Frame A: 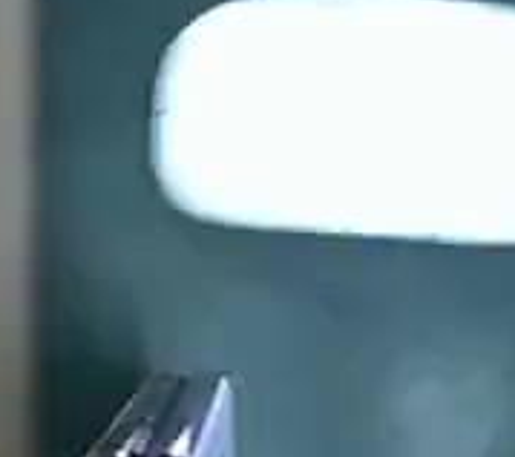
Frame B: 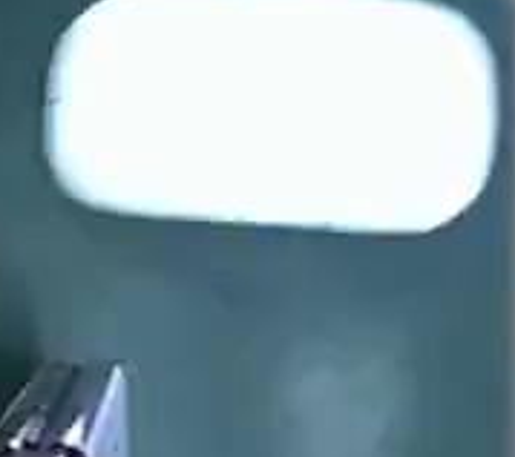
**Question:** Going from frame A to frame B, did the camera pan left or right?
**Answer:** right

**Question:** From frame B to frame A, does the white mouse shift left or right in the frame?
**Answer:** right

